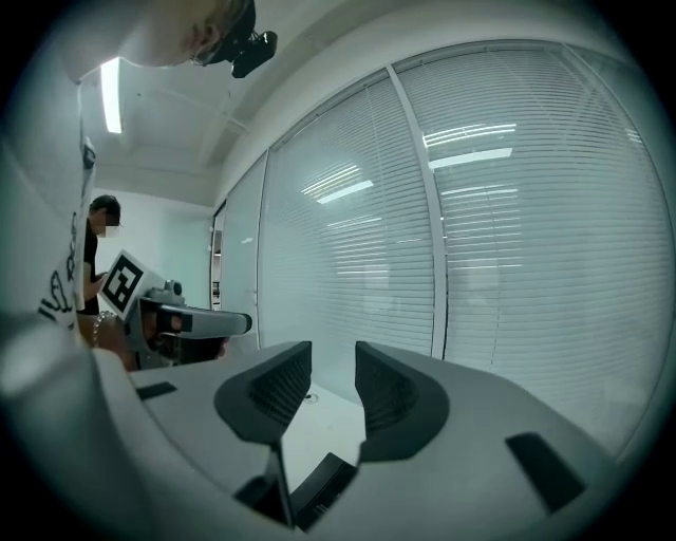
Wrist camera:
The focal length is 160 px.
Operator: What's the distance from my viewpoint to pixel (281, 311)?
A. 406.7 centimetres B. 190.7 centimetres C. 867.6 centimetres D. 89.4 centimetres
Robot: D. 89.4 centimetres
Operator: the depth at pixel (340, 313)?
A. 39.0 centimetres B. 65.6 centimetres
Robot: B. 65.6 centimetres
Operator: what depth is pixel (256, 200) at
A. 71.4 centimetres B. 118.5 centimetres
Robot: B. 118.5 centimetres
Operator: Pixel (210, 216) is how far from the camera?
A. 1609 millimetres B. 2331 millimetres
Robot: B. 2331 millimetres
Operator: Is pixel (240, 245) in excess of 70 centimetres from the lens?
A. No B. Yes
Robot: B. Yes
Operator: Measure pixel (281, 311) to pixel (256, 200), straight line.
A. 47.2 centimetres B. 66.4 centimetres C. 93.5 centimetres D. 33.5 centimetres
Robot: C. 93.5 centimetres
